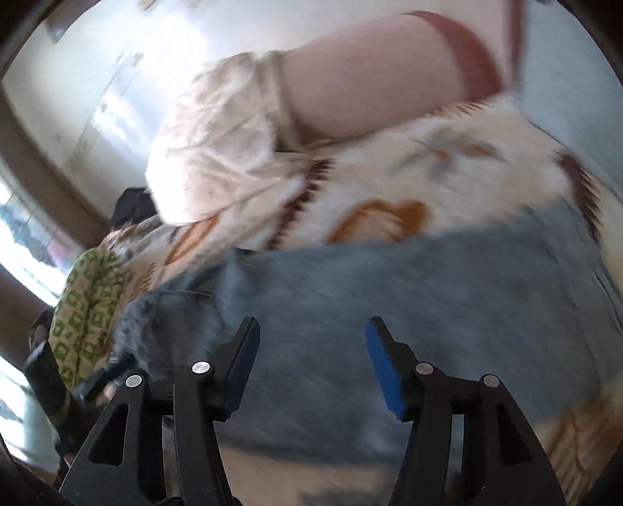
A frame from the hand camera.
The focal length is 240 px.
What distance is pixel (278, 443) from the camera at?
15.3cm
Tell me how far into the scene pixel (280, 299) sits, measured from the camera.
24.2cm
Along the viewing direction, how far away is pixel (265, 212)?
36.8cm
I'd like the distance from the camera to pixel (298, 235).
29.7cm
